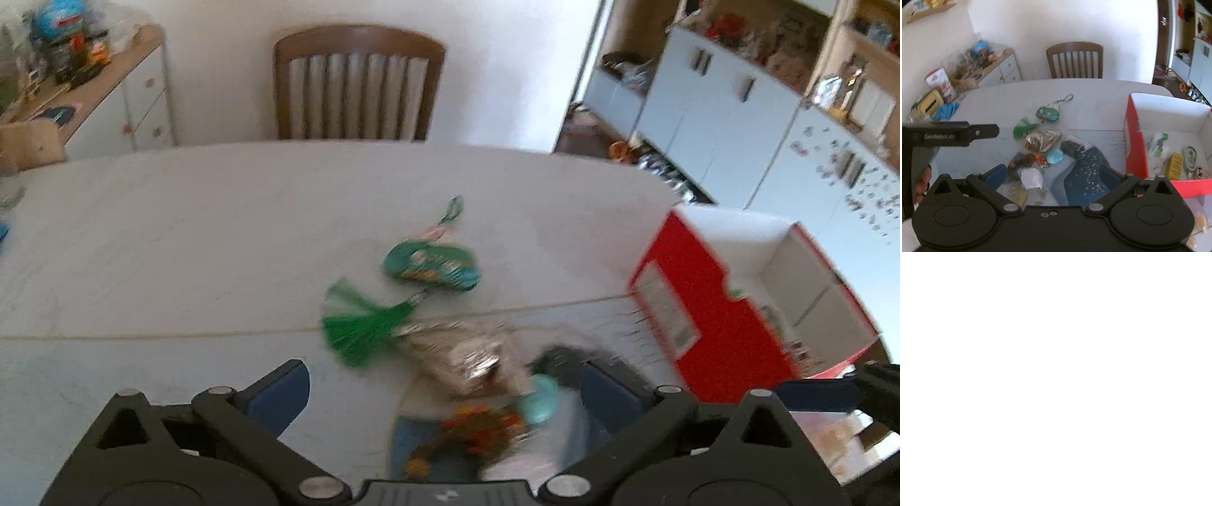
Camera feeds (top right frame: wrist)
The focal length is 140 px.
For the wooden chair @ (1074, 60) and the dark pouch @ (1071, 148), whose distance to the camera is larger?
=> wooden chair
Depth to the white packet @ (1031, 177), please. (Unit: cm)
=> 29
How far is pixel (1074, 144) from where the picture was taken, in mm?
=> 322
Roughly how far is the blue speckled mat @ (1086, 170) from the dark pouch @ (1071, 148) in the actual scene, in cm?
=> 6
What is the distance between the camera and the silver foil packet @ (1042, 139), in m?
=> 0.33
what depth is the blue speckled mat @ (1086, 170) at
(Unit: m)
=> 0.31
